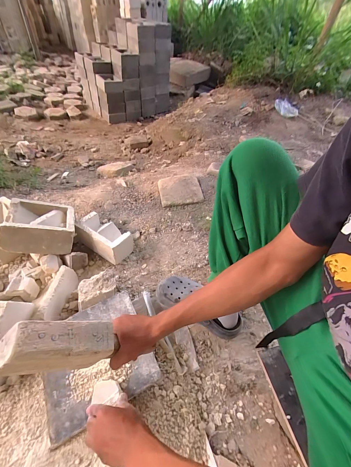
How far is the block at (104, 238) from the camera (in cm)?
81.4
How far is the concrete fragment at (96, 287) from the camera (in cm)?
63.0
